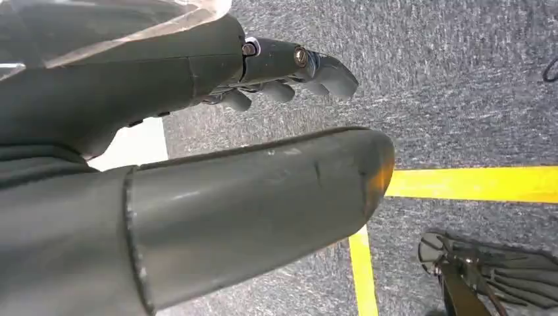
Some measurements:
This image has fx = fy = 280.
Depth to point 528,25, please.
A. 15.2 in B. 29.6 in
A
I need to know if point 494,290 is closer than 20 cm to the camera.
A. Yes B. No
B
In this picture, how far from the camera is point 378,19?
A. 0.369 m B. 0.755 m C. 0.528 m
C
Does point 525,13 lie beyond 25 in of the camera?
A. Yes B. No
B
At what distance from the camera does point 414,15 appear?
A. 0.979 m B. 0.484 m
B
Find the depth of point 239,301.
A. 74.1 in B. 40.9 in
B
